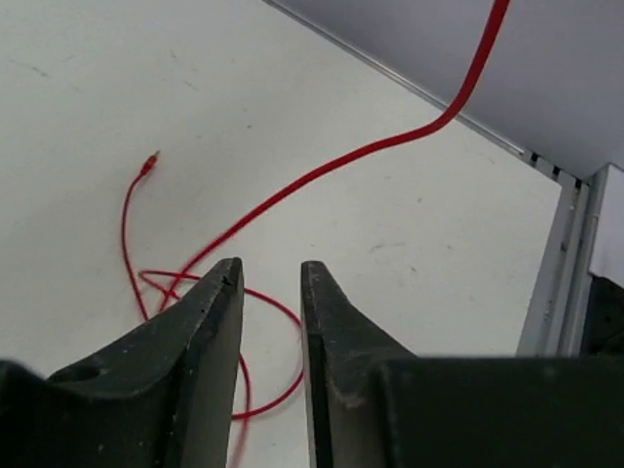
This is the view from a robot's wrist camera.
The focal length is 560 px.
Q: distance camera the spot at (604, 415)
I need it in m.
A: 0.034 metres
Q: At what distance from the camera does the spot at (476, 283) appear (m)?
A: 0.500 metres
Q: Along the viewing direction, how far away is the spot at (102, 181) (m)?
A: 0.428 metres
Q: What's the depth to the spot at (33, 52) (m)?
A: 0.478 metres
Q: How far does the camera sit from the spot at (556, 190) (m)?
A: 0.620 metres
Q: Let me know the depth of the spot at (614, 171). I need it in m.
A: 0.671 metres
